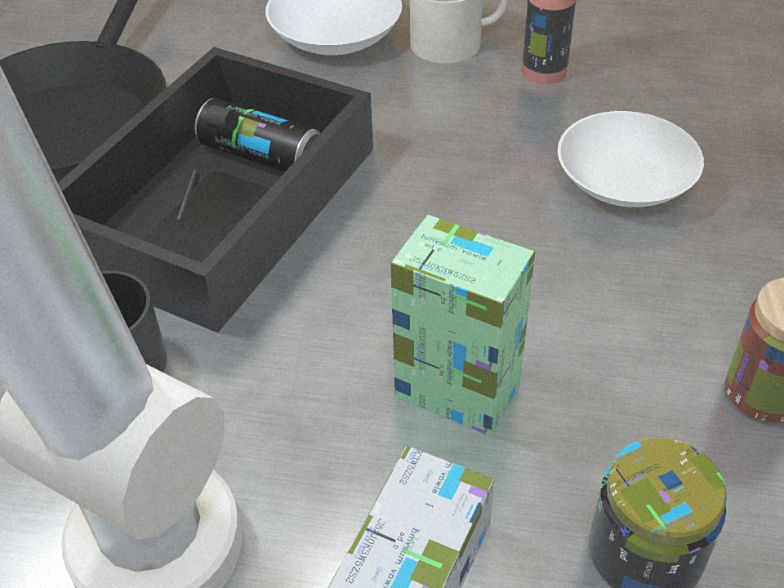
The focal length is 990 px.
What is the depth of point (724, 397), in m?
0.851
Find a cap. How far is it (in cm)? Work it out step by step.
Pixel: (221, 118)
Endpoints: (206, 114), (238, 122)
Apparent size = √((238 - 206)² + (122 - 114)²) = 33 px
True size ≈ 3.3 cm
Distance from the camera = focal length × true size / apparent size = 990 × 3.3 / 33 = 99.0 cm
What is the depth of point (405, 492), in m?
0.716
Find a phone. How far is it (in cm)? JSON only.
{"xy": [207, 216], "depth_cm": 100.8}
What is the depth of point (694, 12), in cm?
127.0
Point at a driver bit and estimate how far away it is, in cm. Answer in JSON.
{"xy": [187, 195], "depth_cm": 102.7}
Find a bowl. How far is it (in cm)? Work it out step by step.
Pixel: (630, 158)
Endpoints: (559, 159), (702, 159)
Apparent size = 702 - 559 = 143 px
True size ≈ 14.7 cm
Distance from the camera = focal length × true size / apparent size = 990 × 14.7 / 143 = 101.8 cm
